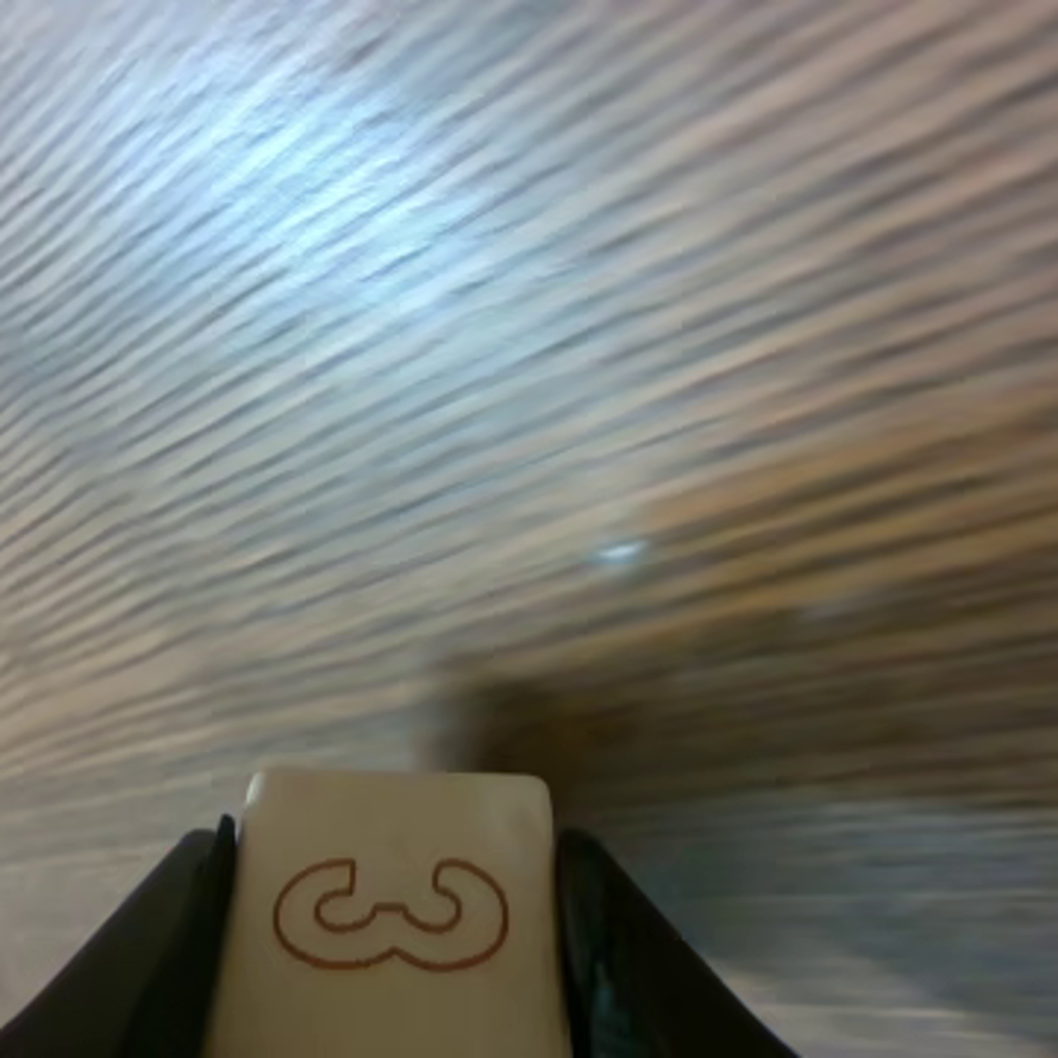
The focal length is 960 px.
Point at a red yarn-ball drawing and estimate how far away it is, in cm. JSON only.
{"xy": [304, 900], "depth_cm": 8.2}
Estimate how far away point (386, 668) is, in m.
0.11
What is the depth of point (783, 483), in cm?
7.9
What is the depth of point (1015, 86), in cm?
6.0
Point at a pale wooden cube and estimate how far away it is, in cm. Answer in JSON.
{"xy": [389, 944], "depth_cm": 7.9}
